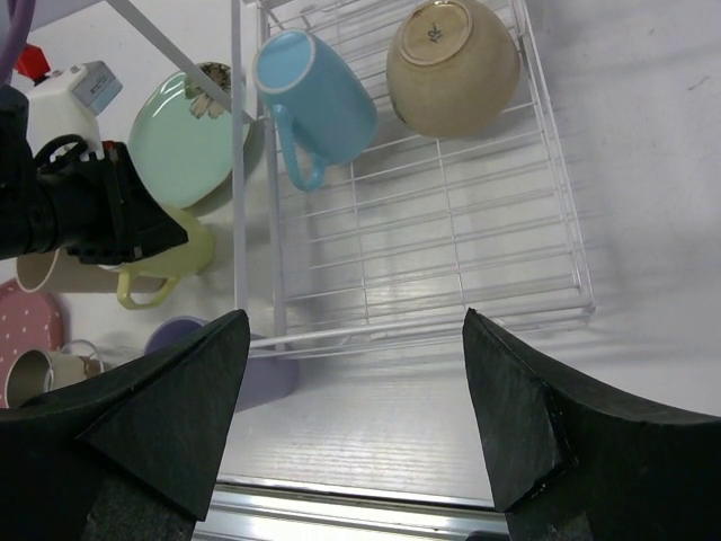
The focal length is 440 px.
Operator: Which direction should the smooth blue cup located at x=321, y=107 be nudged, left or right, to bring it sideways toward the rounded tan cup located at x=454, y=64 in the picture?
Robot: Right.
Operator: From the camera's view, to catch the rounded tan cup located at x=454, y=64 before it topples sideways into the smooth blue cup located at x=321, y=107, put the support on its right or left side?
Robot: Left.
